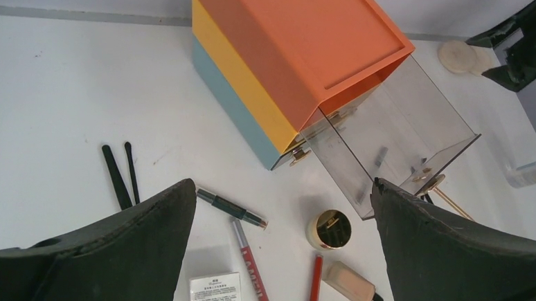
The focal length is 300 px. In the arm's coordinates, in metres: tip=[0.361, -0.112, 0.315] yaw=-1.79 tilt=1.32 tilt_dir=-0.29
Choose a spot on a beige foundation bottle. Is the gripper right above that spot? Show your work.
Beige foundation bottle: at (342, 279)
Where the gripper would land: (225, 249)
Error right in the picture ≈ 0.162 m
Error up in the picture ≈ -0.038 m
Picture right, in the arm's axes = (cos(yaw), sin(yaw)) = (cos(-1.79), sin(-1.79)) = (-0.217, -0.976)
Picture up, in the arm's axes = (-sin(yaw), cos(yaw)) = (0.976, -0.217)
Move = error right × picture right + error up × picture up = 0.162 × (-0.217, -0.976) + (-0.038) × (0.976, -0.217) = (-0.072, -0.150) m
Target = tip + move = (0.361, -0.112) + (-0.072, -0.150) = (0.289, -0.262) m
Length of the move = √((-0.072)² + (-0.150)²) = 0.166 m
Lined up (within 0.02 m)? 0.166 ≥ 0.02, so no
